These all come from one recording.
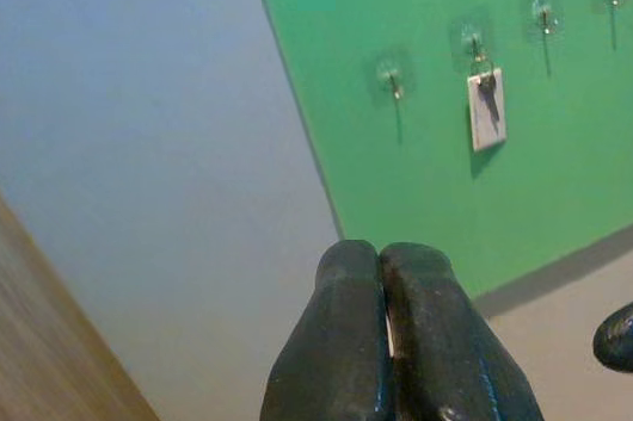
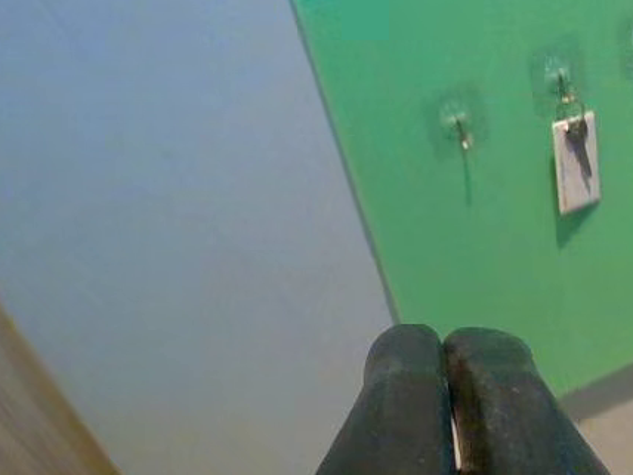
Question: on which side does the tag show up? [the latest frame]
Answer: right

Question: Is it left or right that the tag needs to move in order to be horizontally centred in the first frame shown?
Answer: left

